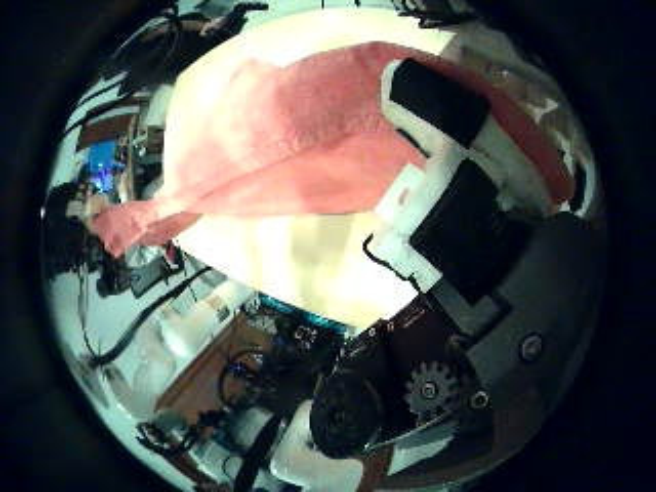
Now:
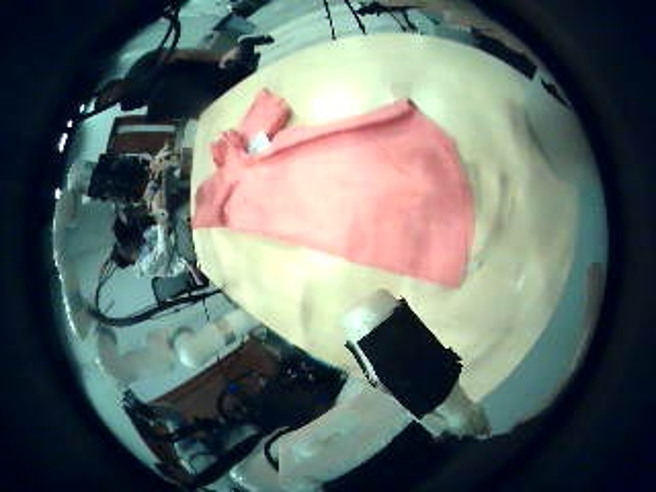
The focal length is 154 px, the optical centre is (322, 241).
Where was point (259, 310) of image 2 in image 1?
[253, 275]
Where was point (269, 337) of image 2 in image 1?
[263, 306]
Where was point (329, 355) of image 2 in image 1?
[336, 311]
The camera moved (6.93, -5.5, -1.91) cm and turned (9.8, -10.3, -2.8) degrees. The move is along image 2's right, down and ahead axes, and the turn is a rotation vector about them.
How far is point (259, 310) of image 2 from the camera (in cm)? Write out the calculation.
Match in image 1: (253, 275)
Lens distortion: too large to triangulate
Depth ≈ 43.5 cm
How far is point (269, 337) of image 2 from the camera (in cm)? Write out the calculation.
Match in image 1: (263, 306)
Lens distortion: too large to triangulate
Depth ≈ 54.0 cm
